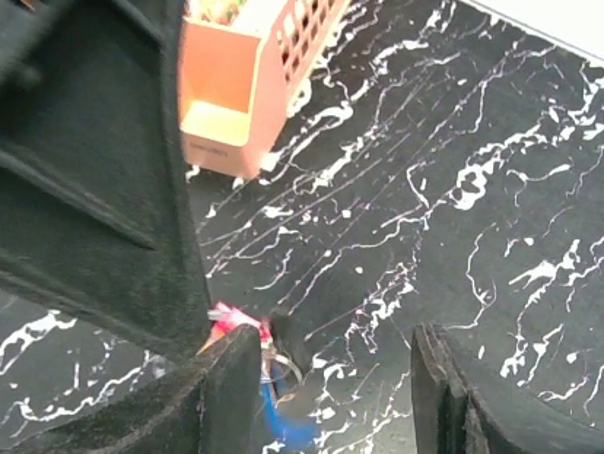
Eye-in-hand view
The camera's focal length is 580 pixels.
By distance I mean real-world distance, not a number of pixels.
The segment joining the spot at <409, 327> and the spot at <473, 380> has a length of 11.5 in.
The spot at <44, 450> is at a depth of 2.7 in.
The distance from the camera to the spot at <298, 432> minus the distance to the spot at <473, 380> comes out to 10.1 in.
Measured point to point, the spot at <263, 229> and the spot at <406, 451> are 7.5 in apart.
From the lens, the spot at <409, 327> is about 15.0 in away.
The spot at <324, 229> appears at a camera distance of 16.9 in.
